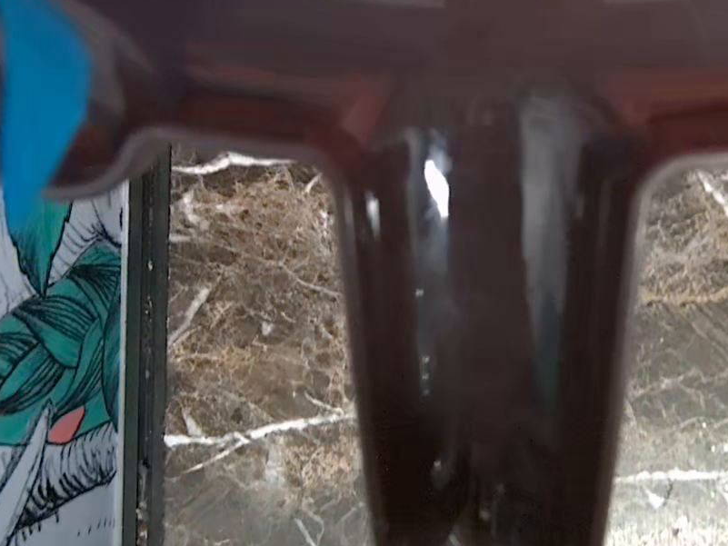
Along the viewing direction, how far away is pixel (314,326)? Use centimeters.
I'd say 40.2 centimeters.
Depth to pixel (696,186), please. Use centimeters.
About 33.5 centimeters.
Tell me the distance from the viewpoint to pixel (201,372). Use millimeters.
It's 423 millimeters away.
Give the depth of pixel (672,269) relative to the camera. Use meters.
I'd say 0.342 meters.
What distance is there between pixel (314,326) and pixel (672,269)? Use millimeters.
~225 millimeters
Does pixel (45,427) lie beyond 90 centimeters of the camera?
no
